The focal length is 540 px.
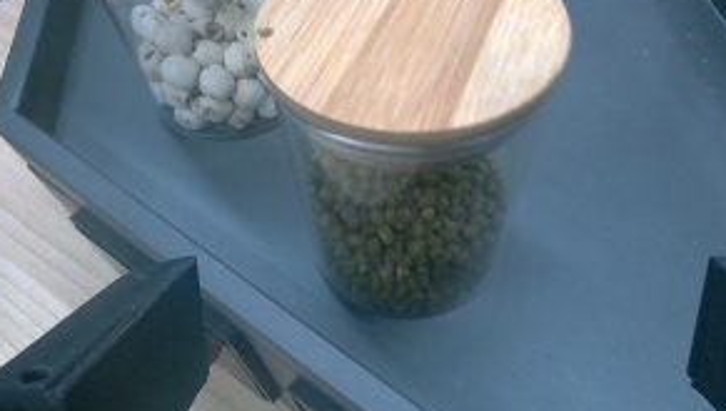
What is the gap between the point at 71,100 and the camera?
215 mm

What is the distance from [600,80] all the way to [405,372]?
0.454 feet

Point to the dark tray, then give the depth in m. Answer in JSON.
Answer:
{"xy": [647, 230], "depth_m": 0.168}

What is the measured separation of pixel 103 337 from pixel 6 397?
0.039 feet

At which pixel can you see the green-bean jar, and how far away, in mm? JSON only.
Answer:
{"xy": [410, 130], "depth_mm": 98}

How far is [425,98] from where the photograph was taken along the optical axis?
10.3 cm

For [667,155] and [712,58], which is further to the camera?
[712,58]

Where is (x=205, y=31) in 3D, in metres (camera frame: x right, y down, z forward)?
(-0.047, -0.052, 0.170)

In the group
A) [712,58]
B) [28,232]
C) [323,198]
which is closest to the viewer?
[323,198]

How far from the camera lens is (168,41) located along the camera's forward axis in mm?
172

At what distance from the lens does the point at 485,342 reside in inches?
5.90

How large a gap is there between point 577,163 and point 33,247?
0.282 m

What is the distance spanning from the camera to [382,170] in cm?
10.9

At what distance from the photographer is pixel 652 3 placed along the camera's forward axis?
234mm

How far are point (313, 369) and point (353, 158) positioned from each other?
0.055 metres

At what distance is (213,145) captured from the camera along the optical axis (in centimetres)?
20.1

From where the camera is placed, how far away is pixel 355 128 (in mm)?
101

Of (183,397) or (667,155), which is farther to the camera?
(667,155)

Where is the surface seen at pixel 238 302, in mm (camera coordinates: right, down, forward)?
(-32, 26, 143)
